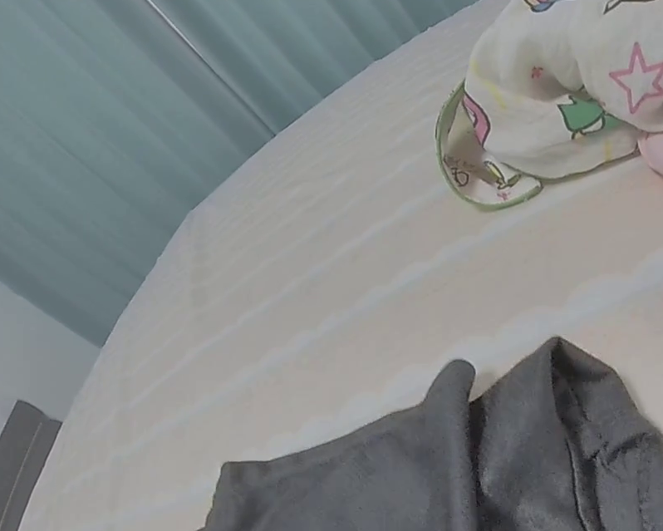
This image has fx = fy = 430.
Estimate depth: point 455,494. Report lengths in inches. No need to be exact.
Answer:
4 in
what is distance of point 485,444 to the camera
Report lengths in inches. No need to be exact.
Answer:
4 in
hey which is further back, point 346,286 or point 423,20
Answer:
point 423,20
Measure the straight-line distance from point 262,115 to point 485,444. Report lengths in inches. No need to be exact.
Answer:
62 in
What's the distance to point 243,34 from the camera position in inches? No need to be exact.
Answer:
56 in
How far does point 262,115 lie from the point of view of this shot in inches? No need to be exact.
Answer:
62 in
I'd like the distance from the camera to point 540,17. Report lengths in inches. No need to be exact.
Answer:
7 in
